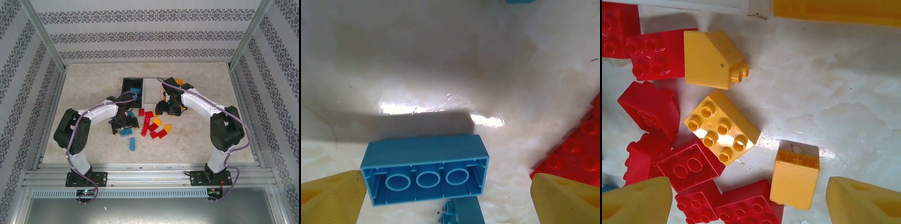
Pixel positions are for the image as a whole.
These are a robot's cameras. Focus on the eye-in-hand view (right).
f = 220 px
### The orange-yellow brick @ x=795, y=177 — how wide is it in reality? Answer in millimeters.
approximately 31 mm

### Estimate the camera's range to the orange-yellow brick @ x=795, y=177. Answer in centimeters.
approximately 15.7 cm

